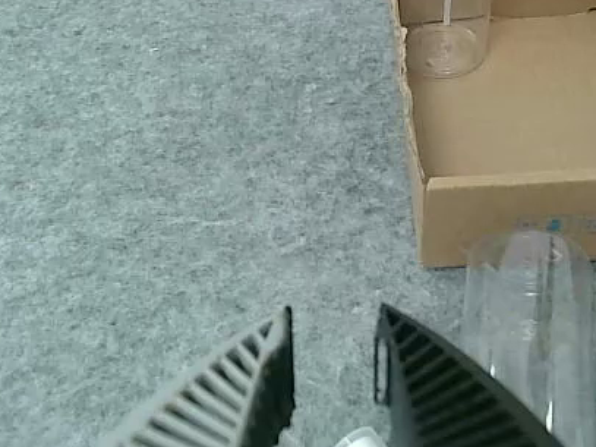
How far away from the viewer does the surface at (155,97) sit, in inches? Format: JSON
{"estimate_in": 12.9}
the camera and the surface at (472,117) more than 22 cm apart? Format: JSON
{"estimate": true}
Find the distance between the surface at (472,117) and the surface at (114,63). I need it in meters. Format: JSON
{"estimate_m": 0.182}
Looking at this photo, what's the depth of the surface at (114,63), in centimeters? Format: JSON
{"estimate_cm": 34.7}
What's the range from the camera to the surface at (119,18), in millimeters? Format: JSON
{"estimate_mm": 368}
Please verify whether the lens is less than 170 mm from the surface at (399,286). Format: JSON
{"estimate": false}
